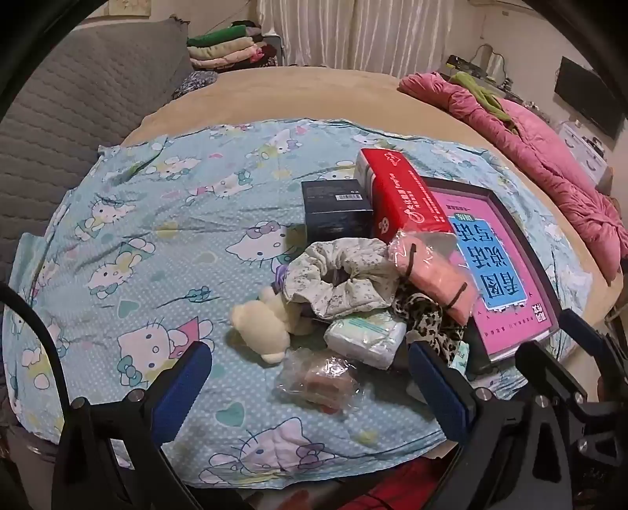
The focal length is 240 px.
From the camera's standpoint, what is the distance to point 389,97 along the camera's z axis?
79.7cm

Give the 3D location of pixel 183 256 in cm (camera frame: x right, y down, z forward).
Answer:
(-16.4, -2.3, 27.9)

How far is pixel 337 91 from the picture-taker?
76.3cm

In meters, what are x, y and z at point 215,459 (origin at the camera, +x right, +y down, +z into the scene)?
(-0.088, 0.169, 0.158)

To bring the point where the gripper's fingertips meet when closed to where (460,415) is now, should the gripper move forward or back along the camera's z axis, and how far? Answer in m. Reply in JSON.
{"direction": "back", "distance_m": 0.071}

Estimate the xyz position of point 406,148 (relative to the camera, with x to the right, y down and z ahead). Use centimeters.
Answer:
(22.5, -30.0, 48.7)

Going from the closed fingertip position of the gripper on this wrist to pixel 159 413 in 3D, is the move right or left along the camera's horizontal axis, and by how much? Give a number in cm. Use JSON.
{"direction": "left", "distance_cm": 5.1}

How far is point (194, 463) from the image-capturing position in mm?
152

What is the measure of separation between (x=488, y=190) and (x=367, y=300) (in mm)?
412

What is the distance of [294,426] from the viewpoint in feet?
0.587

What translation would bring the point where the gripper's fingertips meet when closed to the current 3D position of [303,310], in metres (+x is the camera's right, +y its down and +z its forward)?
(-0.007, -0.002, 0.093)

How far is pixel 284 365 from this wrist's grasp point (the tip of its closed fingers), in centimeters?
8.4

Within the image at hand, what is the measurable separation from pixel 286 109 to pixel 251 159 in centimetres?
30.9

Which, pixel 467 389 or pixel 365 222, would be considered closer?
pixel 467 389

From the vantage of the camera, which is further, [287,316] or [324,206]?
[324,206]

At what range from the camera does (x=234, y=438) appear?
16.9 cm

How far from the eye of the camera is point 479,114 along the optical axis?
2.121ft

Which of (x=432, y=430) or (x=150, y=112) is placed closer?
(x=432, y=430)

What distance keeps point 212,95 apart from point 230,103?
0.789 feet

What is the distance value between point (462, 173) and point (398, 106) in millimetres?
474

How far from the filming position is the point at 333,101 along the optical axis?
0.662 meters

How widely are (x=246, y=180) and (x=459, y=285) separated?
353 mm

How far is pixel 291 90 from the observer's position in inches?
28.91

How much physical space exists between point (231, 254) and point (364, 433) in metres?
0.248

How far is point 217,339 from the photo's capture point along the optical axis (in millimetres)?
224

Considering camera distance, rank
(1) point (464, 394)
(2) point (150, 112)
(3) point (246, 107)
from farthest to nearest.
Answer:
(2) point (150, 112) > (3) point (246, 107) > (1) point (464, 394)

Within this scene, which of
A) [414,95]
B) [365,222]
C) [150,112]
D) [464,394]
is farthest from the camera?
[414,95]
